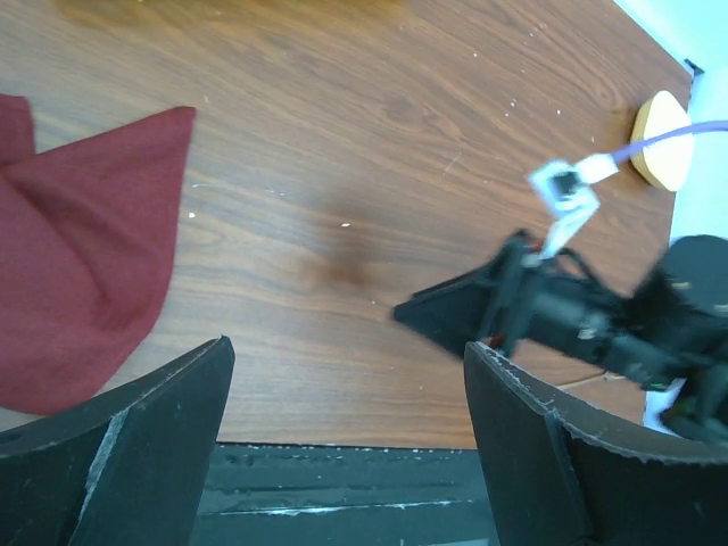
Sideways adjustment for the dark red cloth napkin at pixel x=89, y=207? Roughly is fine.
Probably 8in to the left.
Determine if the end effector, advanced 10in along its pointing direction, would still be short of the dark red cloth napkin.
No
